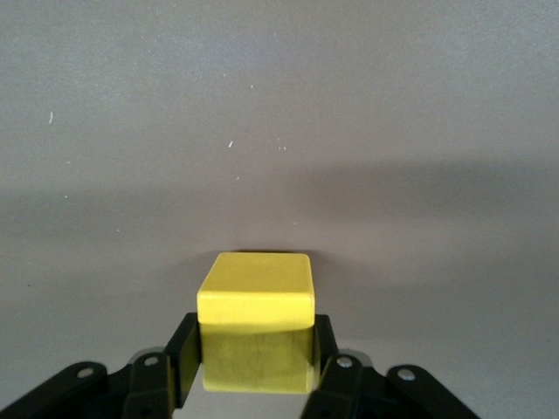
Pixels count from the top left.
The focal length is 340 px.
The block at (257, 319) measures 0.049 m across.
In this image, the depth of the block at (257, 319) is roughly 0.141 m.
